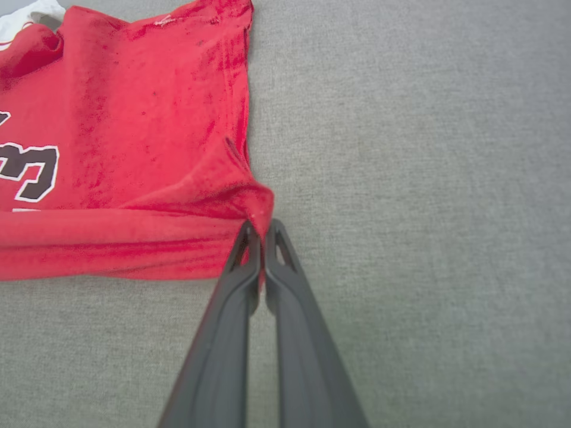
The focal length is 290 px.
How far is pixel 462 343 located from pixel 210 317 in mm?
132

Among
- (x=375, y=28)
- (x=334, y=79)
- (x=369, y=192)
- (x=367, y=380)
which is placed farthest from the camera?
(x=375, y=28)

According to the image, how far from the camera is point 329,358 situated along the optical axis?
0.06 meters

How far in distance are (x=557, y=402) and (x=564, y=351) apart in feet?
0.08

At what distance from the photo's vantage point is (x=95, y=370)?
0.485ft

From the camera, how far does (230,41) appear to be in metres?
0.22

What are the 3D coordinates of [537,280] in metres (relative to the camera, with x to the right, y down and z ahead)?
(0.125, 0.033, 0.153)

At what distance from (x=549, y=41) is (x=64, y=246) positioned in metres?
0.35

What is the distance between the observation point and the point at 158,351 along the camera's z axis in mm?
149

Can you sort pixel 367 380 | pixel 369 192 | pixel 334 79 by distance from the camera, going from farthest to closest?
pixel 334 79 > pixel 369 192 > pixel 367 380

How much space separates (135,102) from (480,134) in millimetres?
234

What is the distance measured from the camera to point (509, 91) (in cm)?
19.7

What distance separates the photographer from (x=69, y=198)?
0.580ft

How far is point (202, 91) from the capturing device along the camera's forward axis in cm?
20.3

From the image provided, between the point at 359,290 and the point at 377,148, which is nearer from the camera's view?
the point at 359,290

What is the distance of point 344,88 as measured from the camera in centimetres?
20.3

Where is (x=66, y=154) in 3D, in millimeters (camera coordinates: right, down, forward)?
(-153, -42, 190)

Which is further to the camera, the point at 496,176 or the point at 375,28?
the point at 375,28

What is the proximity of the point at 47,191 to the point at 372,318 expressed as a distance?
0.22 m

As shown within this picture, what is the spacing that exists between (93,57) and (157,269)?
0.19m

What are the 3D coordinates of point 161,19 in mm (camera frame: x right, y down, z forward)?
(-107, -169, 240)

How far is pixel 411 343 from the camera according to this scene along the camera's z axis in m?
0.14

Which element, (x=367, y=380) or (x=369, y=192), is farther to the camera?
(x=369, y=192)
